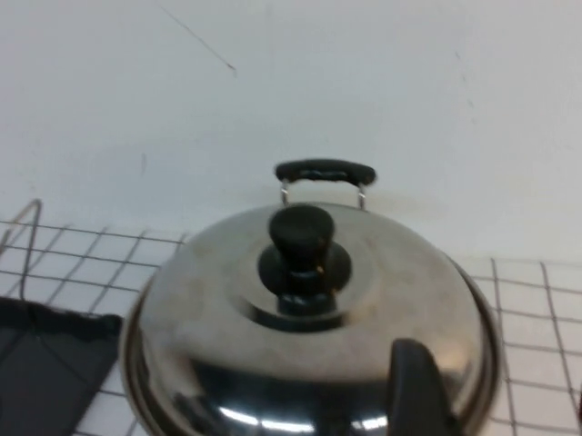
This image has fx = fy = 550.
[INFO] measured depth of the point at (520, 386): 444 mm
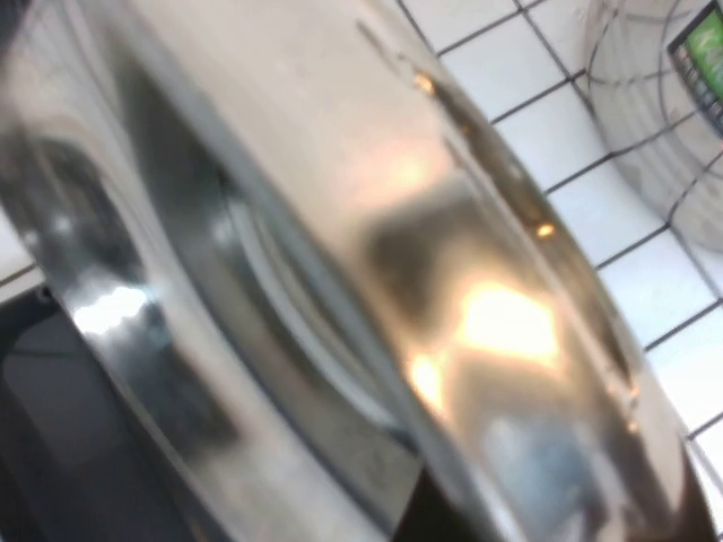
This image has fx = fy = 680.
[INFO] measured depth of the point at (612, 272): 306 mm
